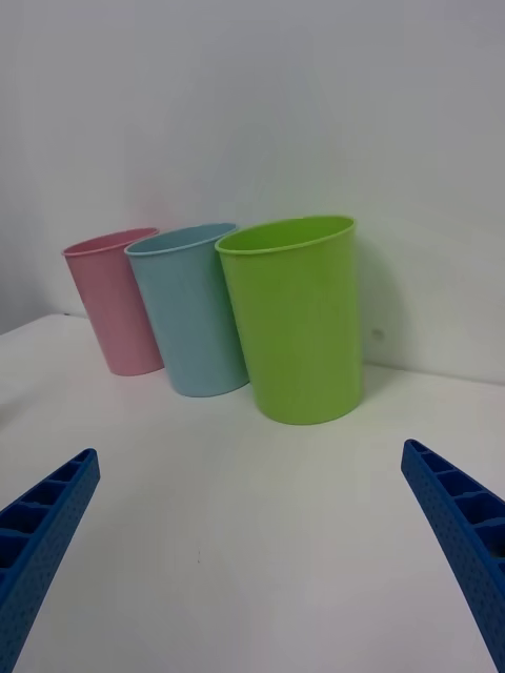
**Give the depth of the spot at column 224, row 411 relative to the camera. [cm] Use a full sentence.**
From where the picture was taken, the spot at column 224, row 411 is about 57.4 centimeters away.

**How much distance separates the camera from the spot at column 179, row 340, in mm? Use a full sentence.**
The z-distance from the camera to the spot at column 179, row 340 is 579 millimeters.

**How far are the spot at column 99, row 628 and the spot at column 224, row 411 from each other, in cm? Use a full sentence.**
Measured point to point, the spot at column 99, row 628 and the spot at column 224, row 411 are 29.4 centimeters apart.

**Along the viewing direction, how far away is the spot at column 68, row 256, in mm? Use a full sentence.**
The range from the camera to the spot at column 68, row 256 is 647 millimeters.

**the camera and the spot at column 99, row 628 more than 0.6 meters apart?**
no

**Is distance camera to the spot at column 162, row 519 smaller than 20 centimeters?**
no

